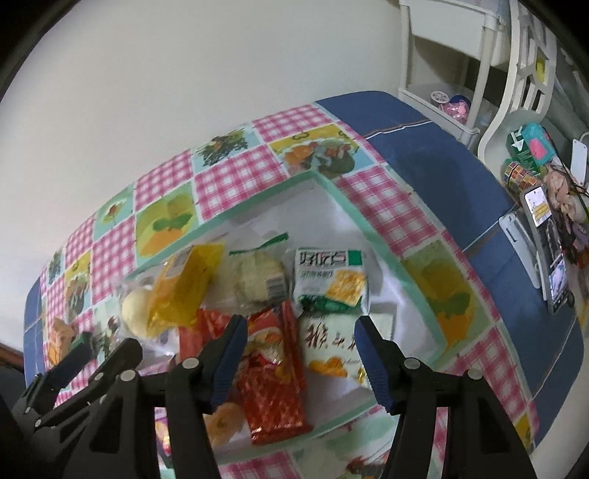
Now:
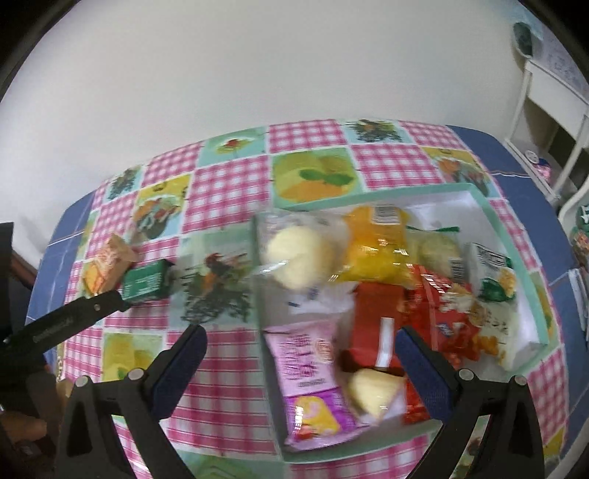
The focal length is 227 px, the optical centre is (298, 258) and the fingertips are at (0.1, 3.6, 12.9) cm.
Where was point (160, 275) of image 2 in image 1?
[85, 343]
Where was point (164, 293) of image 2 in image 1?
[93, 355]
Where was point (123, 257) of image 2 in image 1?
[66, 334]
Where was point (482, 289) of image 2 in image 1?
[301, 307]
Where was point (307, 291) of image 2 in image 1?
[155, 338]
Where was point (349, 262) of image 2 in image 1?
[153, 317]
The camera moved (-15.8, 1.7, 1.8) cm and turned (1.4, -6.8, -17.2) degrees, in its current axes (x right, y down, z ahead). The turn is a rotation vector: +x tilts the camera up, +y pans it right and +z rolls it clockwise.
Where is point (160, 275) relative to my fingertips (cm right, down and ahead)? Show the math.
Same point in image 1: (85, 343)
Lens distortion: too large to triangulate
Estimated depth: about 21.2 cm
Right of the camera: about -14.9 cm
Down from the camera: about 1.7 cm
From the fingertips = (right, down, depth) - fingertips = (-14.9, 1.7, 21.2) - (0.1, 3.6, 12.9) = (-15.0, -1.9, 8.3) cm
Between the fingers? no
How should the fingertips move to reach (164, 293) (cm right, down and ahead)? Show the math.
Same point in image 1: (93, 355)
Lens distortion: too large to triangulate
Estimated depth: about 21.6 cm
Right of the camera: about -14.7 cm
Down from the camera: about 3.8 cm
From the fingertips = (right, down, depth) - fingertips = (-14.7, 3.8, 21.6) - (0.1, 3.6, 12.9) = (-14.8, 0.2, 8.7) cm
Between the fingers? no
